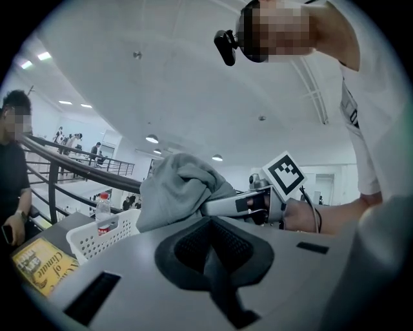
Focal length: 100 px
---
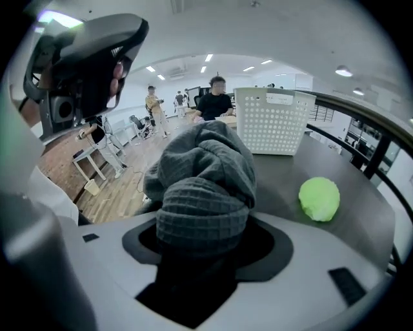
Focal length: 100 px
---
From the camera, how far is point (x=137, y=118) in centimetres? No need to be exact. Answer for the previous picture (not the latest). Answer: 349
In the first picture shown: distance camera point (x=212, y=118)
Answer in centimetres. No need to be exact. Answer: 318
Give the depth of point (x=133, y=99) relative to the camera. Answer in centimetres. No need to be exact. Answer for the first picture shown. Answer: 252
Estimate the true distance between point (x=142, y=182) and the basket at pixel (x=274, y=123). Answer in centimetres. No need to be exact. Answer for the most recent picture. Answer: 170
